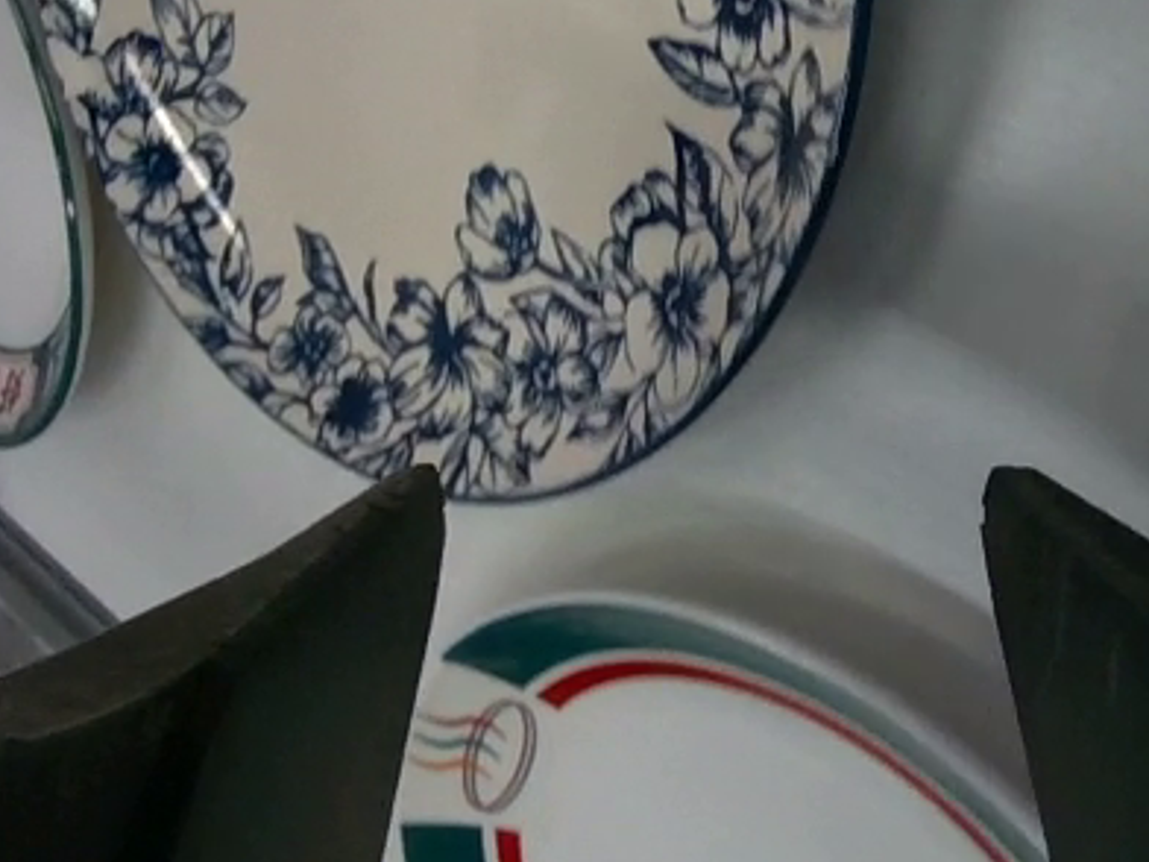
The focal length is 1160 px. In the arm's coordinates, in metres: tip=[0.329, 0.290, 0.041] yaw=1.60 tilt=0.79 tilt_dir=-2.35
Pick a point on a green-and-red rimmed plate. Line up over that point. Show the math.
Green-and-red rimmed plate: at (660, 807)
Going straight down, the gripper lands at: (890, 379)
Error right in the picture ~ -0.052 m
Error up in the picture ~ -0.113 m
Picture right, in the arm's axes = (cos(yaw), sin(yaw)) = (cos(1.60), sin(1.60)) = (-0.029, 1.000)
Picture up, in the arm's axes = (-sin(yaw), cos(yaw)) = (-1.000, -0.029)
Move = error right * picture right + error up * picture up = -0.052 * (-0.029, 1.000) + (-0.113) * (-1.000, -0.029) = (0.115, -0.049) m
New position = tip + move = (0.329, 0.290) + (0.115, -0.049) = (0.444, 0.241) m
Length of the move = sqrt(0.115**2 + (-0.049)**2) = 0.125 m
Lined up already (within 0.02 m)? 0.125 >= 0.02, so no
